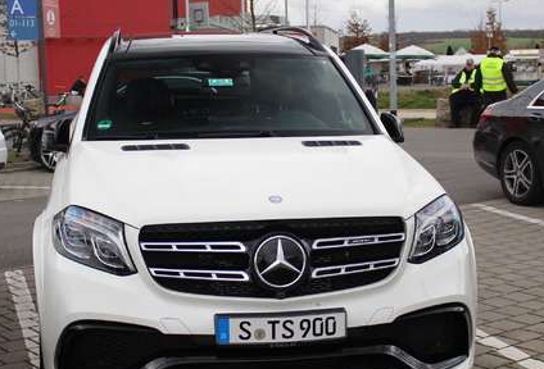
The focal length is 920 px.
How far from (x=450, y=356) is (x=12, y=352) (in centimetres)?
259

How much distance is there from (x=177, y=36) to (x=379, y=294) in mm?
2958

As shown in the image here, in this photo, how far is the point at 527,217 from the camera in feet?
30.0

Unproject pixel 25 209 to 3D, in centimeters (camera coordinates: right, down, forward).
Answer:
(-296, 30, 1112)

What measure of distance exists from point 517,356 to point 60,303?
8.31ft

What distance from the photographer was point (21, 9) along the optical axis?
17.7 meters

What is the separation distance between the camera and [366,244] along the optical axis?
12.3 ft

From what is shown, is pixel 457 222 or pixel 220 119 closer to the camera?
pixel 457 222

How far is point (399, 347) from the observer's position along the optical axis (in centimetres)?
378

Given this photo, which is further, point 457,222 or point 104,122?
point 104,122

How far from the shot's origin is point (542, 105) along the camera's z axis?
956cm

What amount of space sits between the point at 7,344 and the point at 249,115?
6.43ft

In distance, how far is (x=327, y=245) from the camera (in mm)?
3714

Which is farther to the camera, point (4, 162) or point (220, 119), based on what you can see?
point (4, 162)

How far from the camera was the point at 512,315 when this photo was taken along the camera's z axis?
5705 millimetres

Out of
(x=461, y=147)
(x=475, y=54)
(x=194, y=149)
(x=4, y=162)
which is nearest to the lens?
(x=194, y=149)

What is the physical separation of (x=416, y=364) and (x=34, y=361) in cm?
227

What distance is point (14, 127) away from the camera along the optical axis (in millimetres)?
18466

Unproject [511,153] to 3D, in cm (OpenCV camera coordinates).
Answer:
(257, -34, 983)

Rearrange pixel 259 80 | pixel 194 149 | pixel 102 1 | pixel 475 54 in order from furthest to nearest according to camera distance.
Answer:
pixel 475 54
pixel 102 1
pixel 259 80
pixel 194 149

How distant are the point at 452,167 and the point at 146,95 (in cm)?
900

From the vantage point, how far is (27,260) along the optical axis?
7.90m

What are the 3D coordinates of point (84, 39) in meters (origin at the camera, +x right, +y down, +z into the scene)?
(-9.33, -7.22, 46.26)
